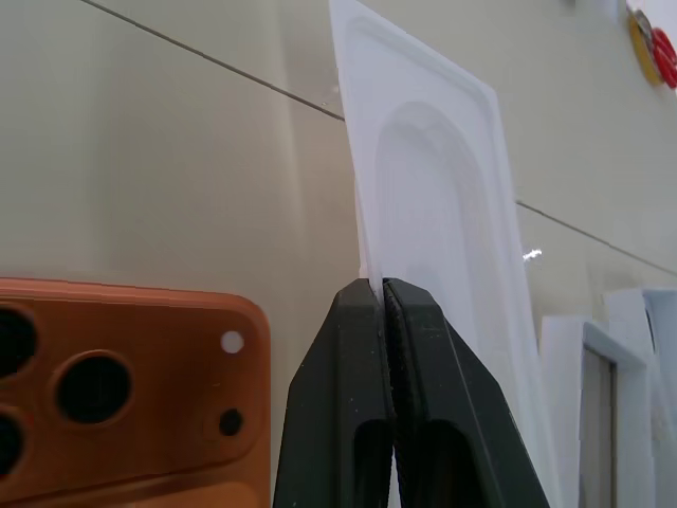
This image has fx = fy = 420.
Query: Could you work out the distance between the spot at pixel (41, 293) and the spot at pixel (259, 382)? Use cm.
Result: 5.9
Query: Tell me which of the spot at pixel (259, 382) and the spot at pixel (41, 293) sits nearer to the lens.
Result: spot at pixel (41, 293)
Query: Is the spot at pixel (112, 127) more distant from the camera than 20 cm?
Result: No.
Query: Range to the spot at pixel (601, 336)? Use cm.
Result: 24.8
Query: Please tell me the depth of the spot at pixel (121, 328) as seen from the camera. Use cm.
Result: 10.1
Query: Depth estimate for the spot at pixel (427, 312), please. Use cm.
Result: 7.6
